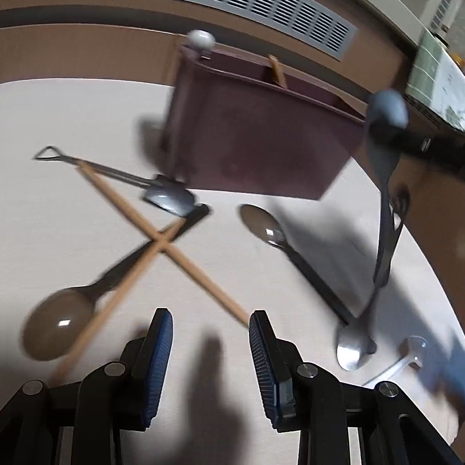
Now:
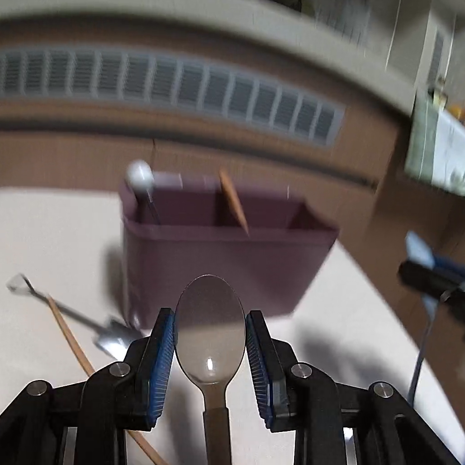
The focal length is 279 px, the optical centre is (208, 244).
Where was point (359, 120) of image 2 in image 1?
[369, 42]
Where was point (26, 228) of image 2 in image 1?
[45, 109]
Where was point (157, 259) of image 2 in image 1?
[225, 105]
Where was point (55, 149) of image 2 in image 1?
[72, 37]
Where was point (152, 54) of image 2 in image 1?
out of view
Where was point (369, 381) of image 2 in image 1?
[386, 259]
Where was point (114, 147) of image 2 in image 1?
[136, 35]
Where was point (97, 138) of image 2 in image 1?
[119, 27]
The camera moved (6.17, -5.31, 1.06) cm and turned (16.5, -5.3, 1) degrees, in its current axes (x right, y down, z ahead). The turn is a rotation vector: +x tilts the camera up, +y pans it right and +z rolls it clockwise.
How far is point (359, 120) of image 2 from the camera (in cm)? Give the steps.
In image 1: (369, 42)
Lens distortion: too large to triangulate
Depth by eye ≈ 40.4 cm
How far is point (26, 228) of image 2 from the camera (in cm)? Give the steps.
In image 1: (45, 109)
Lens distortion: too large to triangulate
Depth by eye ≈ 29.4 cm
